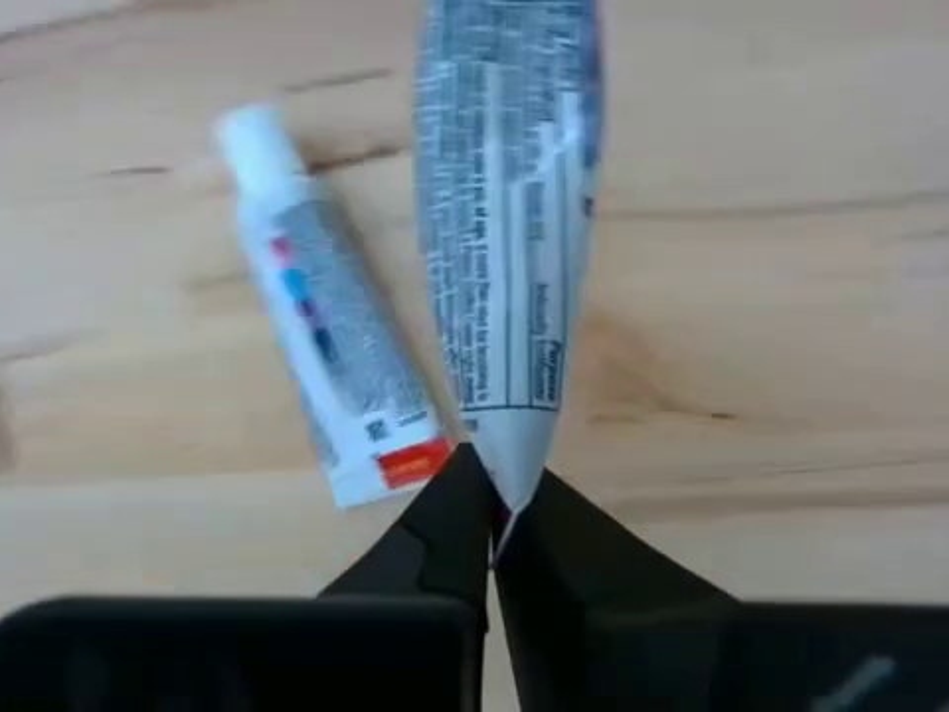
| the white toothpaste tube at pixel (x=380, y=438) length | 0.10m. |
